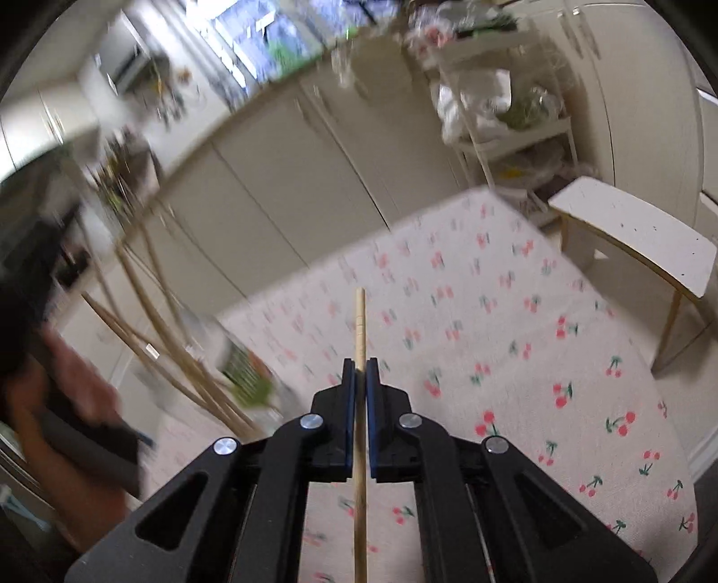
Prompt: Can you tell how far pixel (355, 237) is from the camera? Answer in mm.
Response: approx. 1042 mm

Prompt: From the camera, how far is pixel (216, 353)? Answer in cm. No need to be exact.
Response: approx. 16 cm

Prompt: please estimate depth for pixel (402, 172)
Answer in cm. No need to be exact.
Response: approx. 85 cm

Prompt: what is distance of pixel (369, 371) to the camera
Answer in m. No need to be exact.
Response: approx. 0.11 m

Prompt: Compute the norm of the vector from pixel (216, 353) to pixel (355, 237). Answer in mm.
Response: approx. 927 mm

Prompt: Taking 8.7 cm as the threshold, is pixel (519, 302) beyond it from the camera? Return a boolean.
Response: true

